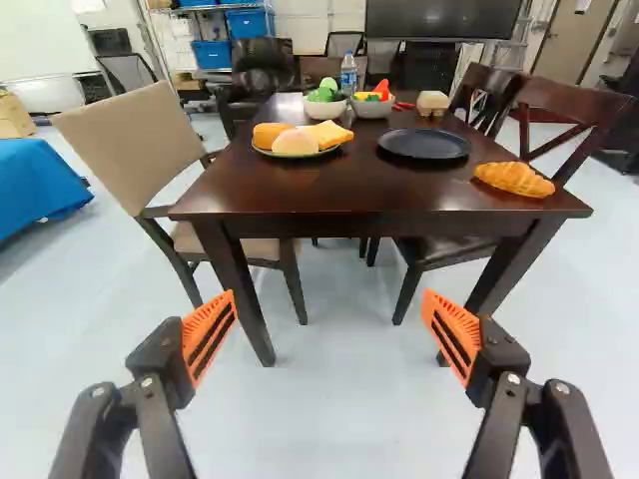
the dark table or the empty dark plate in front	the dark table
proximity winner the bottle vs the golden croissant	the golden croissant
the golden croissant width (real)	2.7 in
